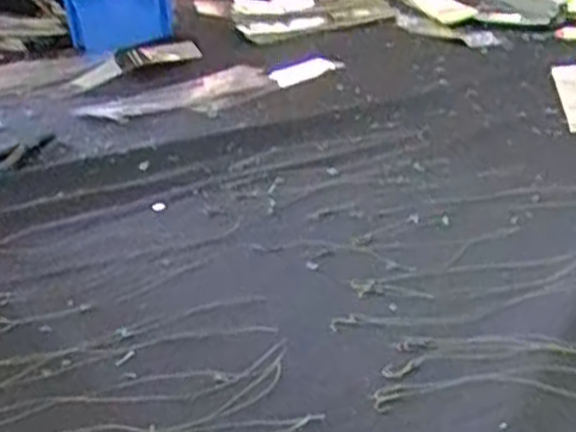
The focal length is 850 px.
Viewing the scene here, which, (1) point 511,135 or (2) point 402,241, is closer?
(2) point 402,241

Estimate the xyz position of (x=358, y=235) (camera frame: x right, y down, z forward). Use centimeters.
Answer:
(4.4, 1.2, 52.3)

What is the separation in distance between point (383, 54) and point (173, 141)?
0.321m

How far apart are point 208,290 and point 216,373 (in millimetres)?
88

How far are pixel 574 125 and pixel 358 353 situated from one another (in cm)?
36.2

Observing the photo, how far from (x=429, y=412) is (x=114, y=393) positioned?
14.3 cm

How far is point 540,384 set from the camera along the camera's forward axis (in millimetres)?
367

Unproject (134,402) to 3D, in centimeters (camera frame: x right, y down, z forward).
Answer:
(-6.9, 8.4, 38.3)

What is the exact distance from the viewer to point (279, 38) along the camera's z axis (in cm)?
105.8

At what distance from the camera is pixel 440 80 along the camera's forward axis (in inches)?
32.24

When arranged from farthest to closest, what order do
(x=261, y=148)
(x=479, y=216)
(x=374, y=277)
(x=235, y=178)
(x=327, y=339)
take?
(x=261, y=148), (x=235, y=178), (x=479, y=216), (x=374, y=277), (x=327, y=339)

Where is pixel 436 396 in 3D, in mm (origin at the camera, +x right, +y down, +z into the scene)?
(65, 79, 369)

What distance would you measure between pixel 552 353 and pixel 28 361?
0.251 metres

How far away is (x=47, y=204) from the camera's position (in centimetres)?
61.1

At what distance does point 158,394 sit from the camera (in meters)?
0.384

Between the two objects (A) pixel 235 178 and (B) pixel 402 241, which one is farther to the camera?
(A) pixel 235 178

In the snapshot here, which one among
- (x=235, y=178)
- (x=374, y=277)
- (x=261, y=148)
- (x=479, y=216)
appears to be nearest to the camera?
(x=374, y=277)

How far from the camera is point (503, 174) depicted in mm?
599

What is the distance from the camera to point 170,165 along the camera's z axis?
2.145 ft

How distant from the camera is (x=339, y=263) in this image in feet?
1.606

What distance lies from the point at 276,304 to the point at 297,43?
25.38 inches

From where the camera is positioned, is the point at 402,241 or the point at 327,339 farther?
the point at 402,241

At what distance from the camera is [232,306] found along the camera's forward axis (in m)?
0.450
